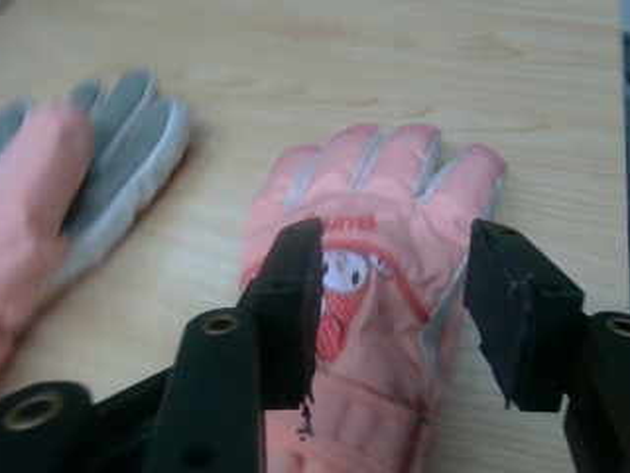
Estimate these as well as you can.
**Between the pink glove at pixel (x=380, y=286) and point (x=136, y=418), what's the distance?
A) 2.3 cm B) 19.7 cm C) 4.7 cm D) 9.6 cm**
D

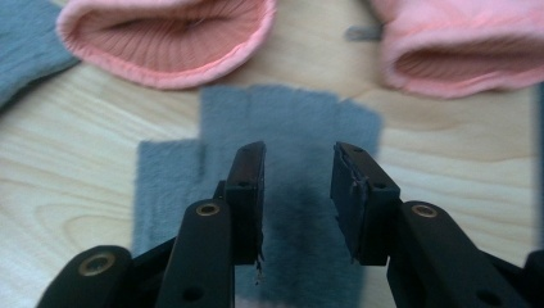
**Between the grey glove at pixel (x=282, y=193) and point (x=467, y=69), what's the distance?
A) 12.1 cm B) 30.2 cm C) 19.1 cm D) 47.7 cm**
A

